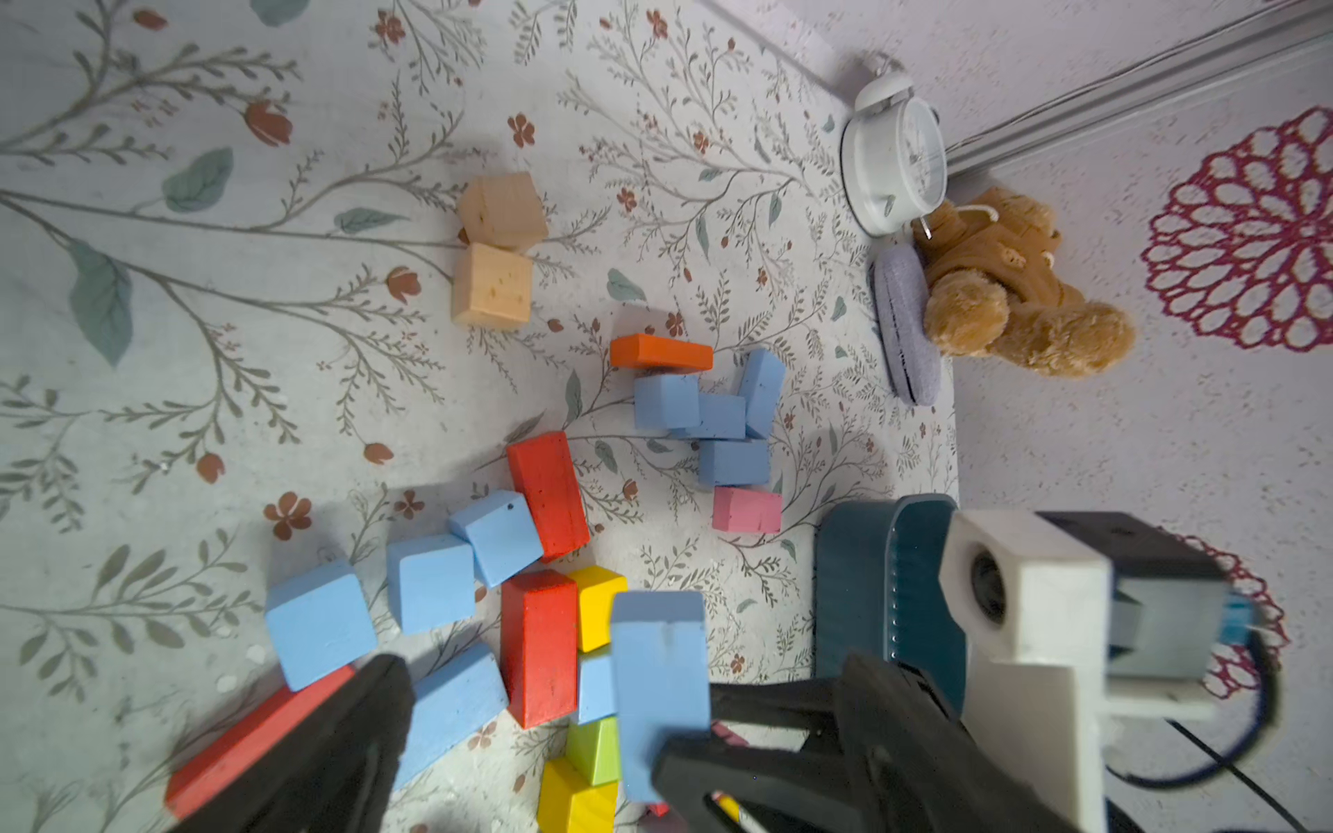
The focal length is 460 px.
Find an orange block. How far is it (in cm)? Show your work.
Location: (661, 352)
Opposite edges: (609, 349), (713, 355)
Size in the image = sqrt((713 - 609)^2 + (355 - 349)^2) = 104 px
Real size: about 6.8 cm
Depth = focal length * real size / size in the image = 460 * 6.8 / 104 = 30.1 cm
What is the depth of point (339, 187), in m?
0.210
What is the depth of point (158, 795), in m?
0.167
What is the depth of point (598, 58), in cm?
30.1
